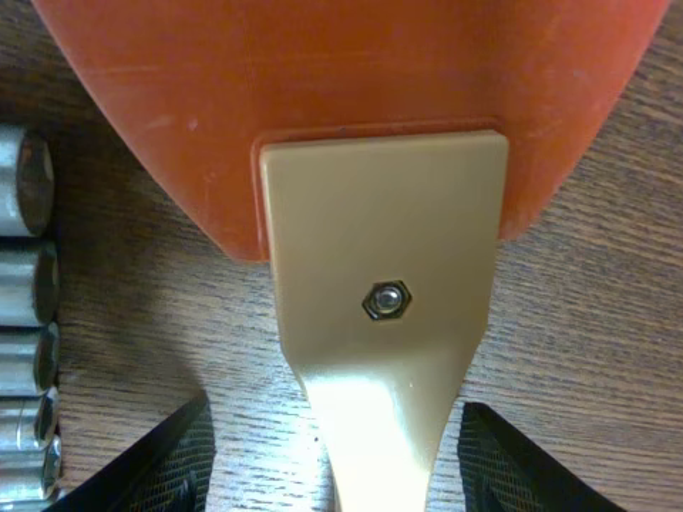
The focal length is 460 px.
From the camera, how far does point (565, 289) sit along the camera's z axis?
96mm

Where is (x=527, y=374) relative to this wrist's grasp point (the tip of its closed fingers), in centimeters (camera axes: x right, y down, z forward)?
(4.4, -0.8, 0.9)

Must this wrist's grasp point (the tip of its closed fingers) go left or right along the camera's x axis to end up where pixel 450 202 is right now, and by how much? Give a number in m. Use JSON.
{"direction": "right", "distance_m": 0.018}

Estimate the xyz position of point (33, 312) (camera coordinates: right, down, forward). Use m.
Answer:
(-0.046, 0.008, 0.067)

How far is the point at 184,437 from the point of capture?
7.8 cm

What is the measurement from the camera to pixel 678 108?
84 millimetres

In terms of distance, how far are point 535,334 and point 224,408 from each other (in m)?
0.068

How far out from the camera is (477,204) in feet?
0.216

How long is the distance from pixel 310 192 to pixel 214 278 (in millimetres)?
31

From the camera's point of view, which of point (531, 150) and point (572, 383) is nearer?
point (531, 150)

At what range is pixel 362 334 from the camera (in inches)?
2.85

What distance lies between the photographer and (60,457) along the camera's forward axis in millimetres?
94

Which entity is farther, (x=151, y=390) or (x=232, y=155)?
(x=151, y=390)

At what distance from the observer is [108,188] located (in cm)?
7.5

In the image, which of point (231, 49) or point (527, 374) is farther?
point (527, 374)

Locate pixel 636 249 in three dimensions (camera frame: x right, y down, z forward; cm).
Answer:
(6.0, -0.1, 9.5)

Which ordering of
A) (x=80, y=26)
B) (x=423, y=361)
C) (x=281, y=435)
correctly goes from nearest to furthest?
(x=80, y=26)
(x=423, y=361)
(x=281, y=435)

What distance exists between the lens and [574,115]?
6.5 cm

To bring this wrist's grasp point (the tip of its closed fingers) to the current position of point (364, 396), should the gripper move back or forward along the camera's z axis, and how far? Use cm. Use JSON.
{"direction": "back", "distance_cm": 1.7}

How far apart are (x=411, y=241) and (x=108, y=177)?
0.050m

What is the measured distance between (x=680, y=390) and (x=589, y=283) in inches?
1.75

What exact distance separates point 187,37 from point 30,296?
43mm

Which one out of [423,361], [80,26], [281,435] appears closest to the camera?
[80,26]

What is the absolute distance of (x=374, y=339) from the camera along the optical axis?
73 mm

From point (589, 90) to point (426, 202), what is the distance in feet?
0.090

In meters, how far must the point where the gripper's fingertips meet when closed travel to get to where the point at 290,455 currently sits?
0.016

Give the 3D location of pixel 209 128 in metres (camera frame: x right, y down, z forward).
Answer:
(-0.017, -0.017, 0.060)
